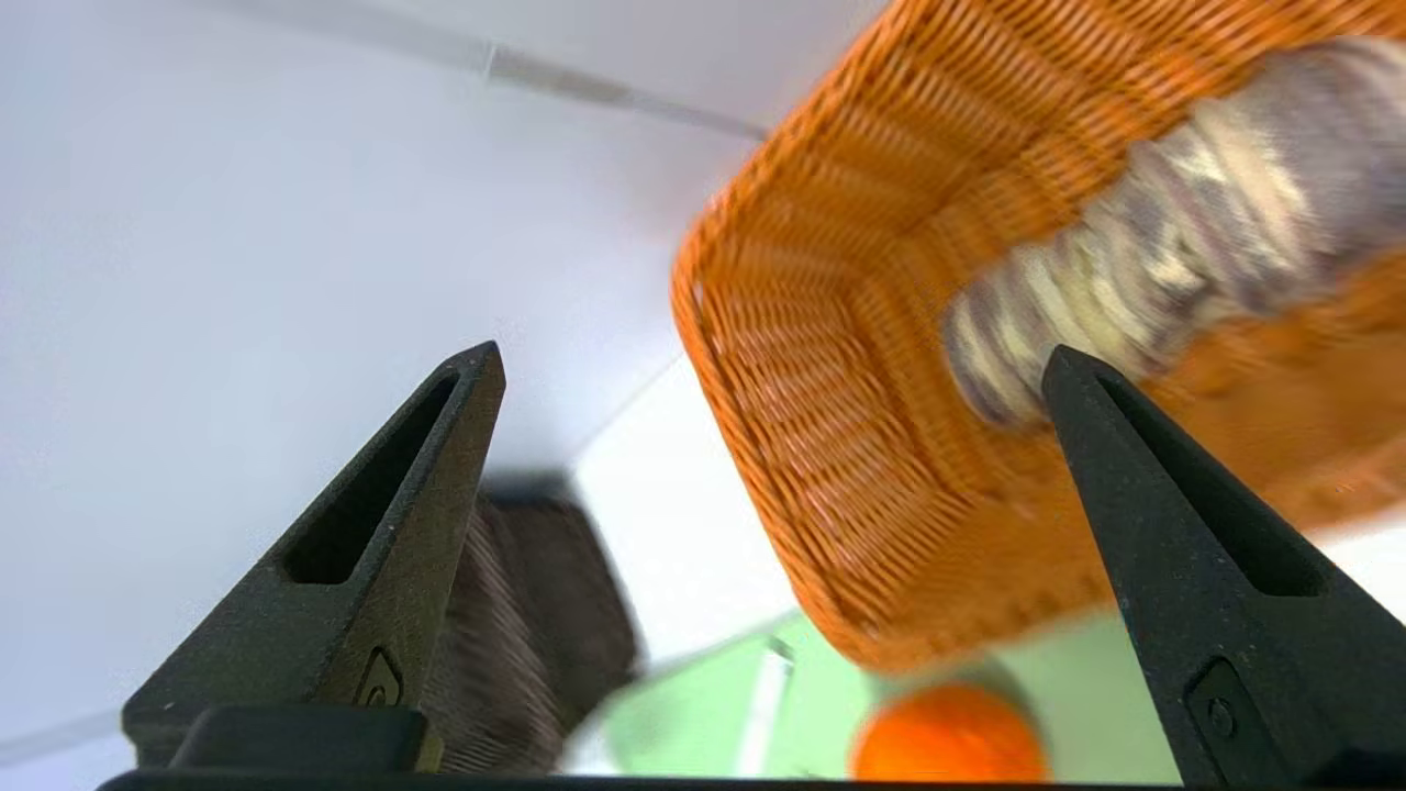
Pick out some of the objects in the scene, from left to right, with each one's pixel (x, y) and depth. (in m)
dark brown woven basket: [537, 631], 0.437 m
white plastic stick: [777, 664], 0.403 m
orange wicker basket: [808, 300], 0.340 m
orange fruit: [957, 733], 0.281 m
green cutting board: [1081, 683], 0.291 m
striped cloth roll: [1271, 190], 0.192 m

